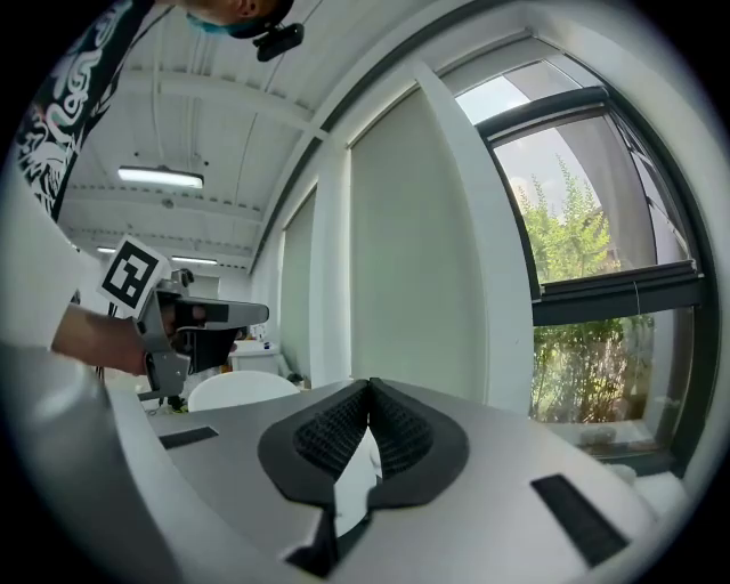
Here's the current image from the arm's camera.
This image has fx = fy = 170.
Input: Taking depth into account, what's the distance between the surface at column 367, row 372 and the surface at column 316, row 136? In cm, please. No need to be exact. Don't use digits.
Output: Two hundred six centimetres
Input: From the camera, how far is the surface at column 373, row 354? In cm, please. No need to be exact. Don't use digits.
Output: Ninety-four centimetres
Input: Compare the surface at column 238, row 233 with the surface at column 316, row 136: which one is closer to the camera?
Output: The surface at column 316, row 136
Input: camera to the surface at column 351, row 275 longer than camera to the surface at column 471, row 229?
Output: Yep
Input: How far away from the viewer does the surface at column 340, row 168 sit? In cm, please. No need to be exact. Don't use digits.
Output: One hundred twenty-three centimetres
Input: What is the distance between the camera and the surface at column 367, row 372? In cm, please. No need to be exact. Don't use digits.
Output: Ninety-seven centimetres
